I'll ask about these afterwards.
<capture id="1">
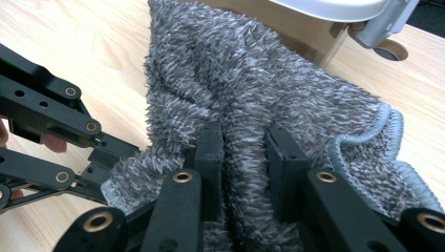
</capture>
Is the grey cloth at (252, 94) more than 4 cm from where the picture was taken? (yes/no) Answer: yes
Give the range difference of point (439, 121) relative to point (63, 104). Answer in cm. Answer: By about 13.4 cm.
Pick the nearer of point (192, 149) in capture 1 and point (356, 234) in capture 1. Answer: It looks like point (356, 234) in capture 1 is nearer.
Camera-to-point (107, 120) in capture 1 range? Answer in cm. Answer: Roughly 24.6 cm from the viewpoint.
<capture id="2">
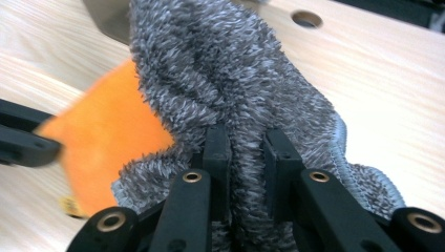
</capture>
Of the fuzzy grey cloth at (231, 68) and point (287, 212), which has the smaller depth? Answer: Point (287, 212) is nearer.
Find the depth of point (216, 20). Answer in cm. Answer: I'd say 10.0 cm.
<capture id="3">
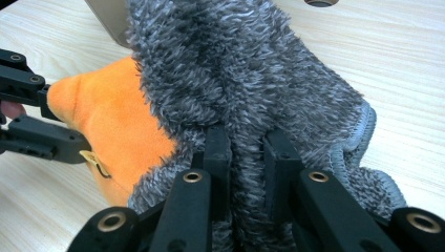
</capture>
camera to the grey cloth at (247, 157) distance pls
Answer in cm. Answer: 8.9 cm, roughly.
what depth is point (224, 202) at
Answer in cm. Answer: Maybe 7.6 cm.
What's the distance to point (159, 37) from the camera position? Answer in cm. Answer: Around 8.9 cm.
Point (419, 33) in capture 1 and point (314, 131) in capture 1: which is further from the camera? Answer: It's point (419, 33) in capture 1.
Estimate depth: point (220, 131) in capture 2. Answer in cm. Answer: The depth is 9.2 cm.
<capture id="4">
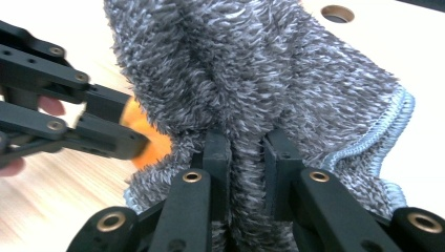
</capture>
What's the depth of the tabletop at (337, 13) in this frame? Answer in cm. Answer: Its depth is about 35.2 cm.
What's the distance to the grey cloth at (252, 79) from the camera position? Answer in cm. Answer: 8.4 cm or so.
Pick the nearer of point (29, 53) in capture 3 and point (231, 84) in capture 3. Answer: Looks like point (231, 84) in capture 3.
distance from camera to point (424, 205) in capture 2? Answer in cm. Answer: It's 20.2 cm away.
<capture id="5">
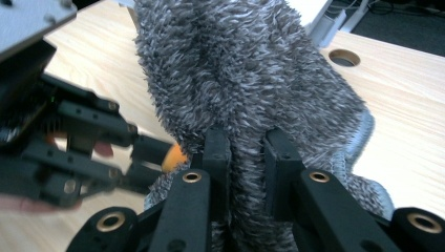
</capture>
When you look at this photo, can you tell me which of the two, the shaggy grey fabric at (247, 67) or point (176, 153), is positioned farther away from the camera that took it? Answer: It would be point (176, 153).
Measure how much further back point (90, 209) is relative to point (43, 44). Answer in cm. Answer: It's 10.6 cm farther away.
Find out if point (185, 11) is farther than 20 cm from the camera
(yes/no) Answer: no
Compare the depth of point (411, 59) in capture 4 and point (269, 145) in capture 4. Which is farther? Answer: The farther one is point (411, 59) in capture 4.
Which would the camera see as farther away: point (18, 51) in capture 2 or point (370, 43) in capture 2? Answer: Point (370, 43) in capture 2 is deeper.
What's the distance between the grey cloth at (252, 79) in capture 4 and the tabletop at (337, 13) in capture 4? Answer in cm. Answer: Straight line: 35.3 cm.
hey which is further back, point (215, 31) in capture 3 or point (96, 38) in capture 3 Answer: Point (96, 38) in capture 3.
